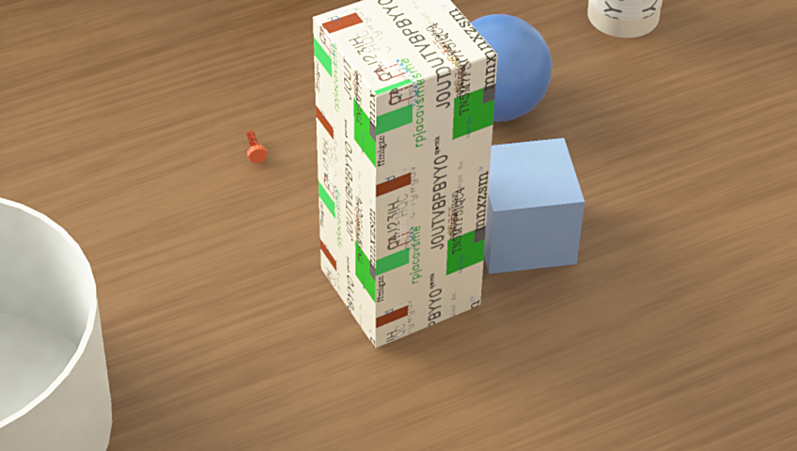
what depth is the bolt at pixel column 256, row 148 at
Use a full sentence.
Answer:
The z-distance from the camera to the bolt at pixel column 256, row 148 is 1061 mm.
which is deeper point column 547, row 4 or the block at pixel column 532, row 207
Use a full sentence.
Answer:
Between point column 547, row 4 and the block at pixel column 532, row 207, the greater distance from the camera belongs to point column 547, row 4.
Is point column 303, row 96 more remote from the camera than the box at pixel column 403, row 160? Return a boolean.
Answer:
true
dist the box at pixel column 403, row 160 to the bolt at pixel column 256, row 148? Use a full sentence.
Answer:
As the crow flies, the box at pixel column 403, row 160 to the bolt at pixel column 256, row 148 is 210 mm.
which is deeper point column 57, row 400 or point column 218, row 179
Use a full sentence.
Answer:
Checking point column 57, row 400 against point column 218, row 179, the farther from the camera turns out to be point column 218, row 179.
